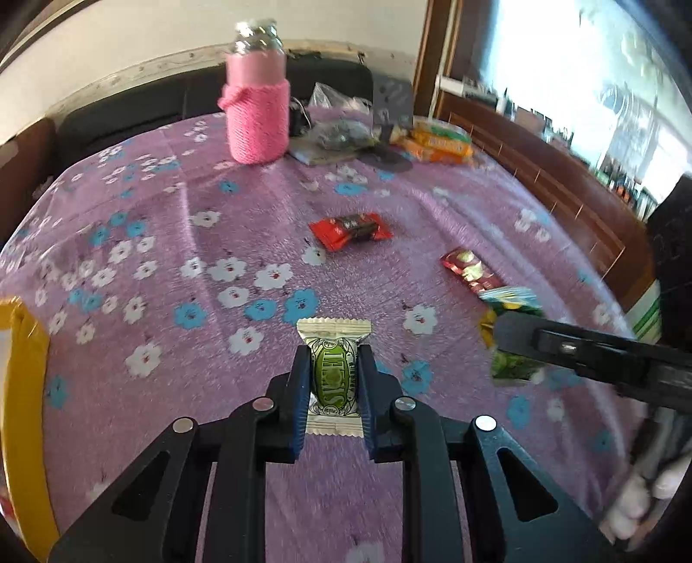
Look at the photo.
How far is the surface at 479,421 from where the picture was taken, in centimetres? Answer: ~6.5 cm
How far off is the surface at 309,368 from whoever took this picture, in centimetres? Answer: ~10.6 cm
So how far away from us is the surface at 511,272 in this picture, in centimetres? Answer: ~20.9 cm
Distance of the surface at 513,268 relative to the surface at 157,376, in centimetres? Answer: ~29.7 cm
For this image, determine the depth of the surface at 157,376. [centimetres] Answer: ~12.5 cm
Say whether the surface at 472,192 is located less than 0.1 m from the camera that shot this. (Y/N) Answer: N
